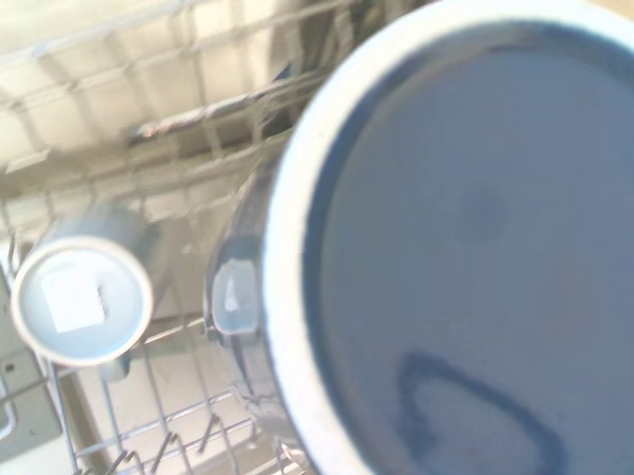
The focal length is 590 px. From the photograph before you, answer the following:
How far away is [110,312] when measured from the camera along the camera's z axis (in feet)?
1.203

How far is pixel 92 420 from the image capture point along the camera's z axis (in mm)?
688

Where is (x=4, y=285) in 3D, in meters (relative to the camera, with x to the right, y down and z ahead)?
(-0.344, 0.048, 0.643)

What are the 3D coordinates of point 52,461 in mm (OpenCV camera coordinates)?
(-297, 241, 653)

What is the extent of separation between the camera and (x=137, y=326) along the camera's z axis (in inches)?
14.54

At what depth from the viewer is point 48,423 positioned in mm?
648

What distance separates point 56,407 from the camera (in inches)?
25.91

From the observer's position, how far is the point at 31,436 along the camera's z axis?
64.2 centimetres

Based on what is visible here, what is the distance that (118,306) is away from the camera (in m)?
0.367

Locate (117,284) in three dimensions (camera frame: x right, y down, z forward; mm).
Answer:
(-128, 27, 366)

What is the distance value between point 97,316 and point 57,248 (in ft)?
0.154

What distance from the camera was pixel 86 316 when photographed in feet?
1.195

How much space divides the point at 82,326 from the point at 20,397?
350 mm

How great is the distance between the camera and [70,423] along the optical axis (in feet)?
2.205
